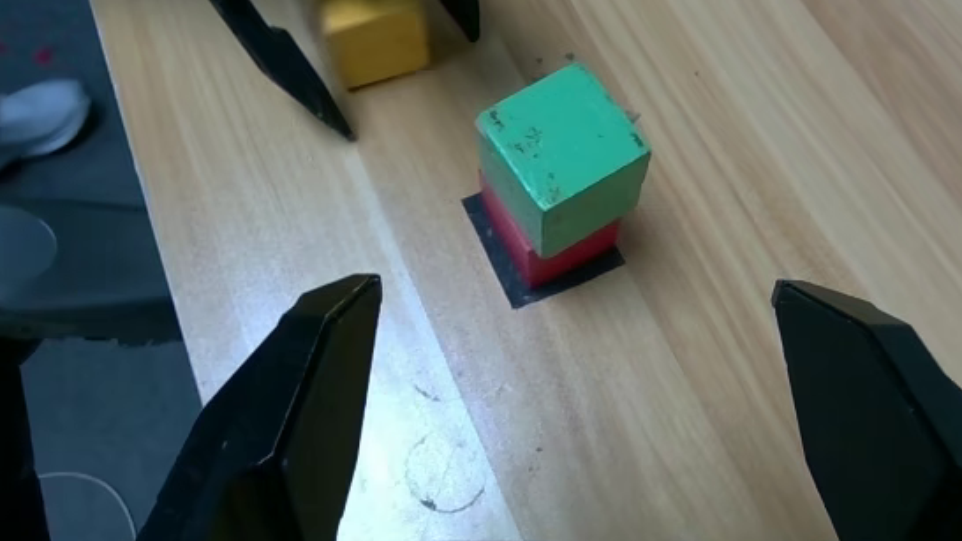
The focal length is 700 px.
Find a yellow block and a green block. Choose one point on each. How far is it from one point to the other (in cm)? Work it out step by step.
Yellow block: pixel (367, 14), depth ≈ 27.9 cm
Green block: pixel (561, 155), depth ≈ 21.4 cm
Gap in the image plane ≈ 10.0 cm
Depth gap = 27.9 - 21.4 = 6.5 cm
Distance = √(gap in the image plane² + depth gap²) = √(10.0² + 6.5²) = 11.9 cm
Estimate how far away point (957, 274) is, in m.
0.272
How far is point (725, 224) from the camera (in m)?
0.283
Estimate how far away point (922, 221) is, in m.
0.281
